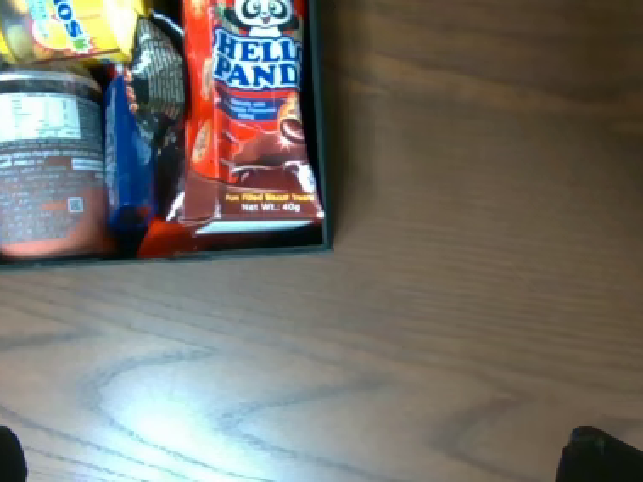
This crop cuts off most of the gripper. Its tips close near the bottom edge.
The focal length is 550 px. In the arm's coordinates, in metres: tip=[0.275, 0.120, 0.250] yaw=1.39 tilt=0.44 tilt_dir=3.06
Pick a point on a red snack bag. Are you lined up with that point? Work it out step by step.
Red snack bag: pixel (250, 179)
Going straight down, the gripper lands at: (310, 328)
Gap right in the picture ≈ -0.028 m
Gap up in the picture ≈ 0.079 m
Picture right, in the arm's axes = (cos(yaw), sin(yaw)) = (cos(1.39), sin(1.39)) = (0.180, 0.984)
Picture up, in the arm's axes = (-sin(yaw), cos(yaw)) = (-0.984, 0.180)
Move = gap right × picture right + gap up × picture up = -0.028 × (0.180, 0.984) + 0.079 × (-0.984, 0.180) = (-0.083, -0.013) m
Goal = tip + move = (0.275, 0.120) + (-0.083, -0.013) = (0.192, 0.107) m
Length of the move = √((-0.083)² + (-0.013)²) = 0.084 m
Lined up (within 0.02 m)? 0.084 ≥ 0.02, so no
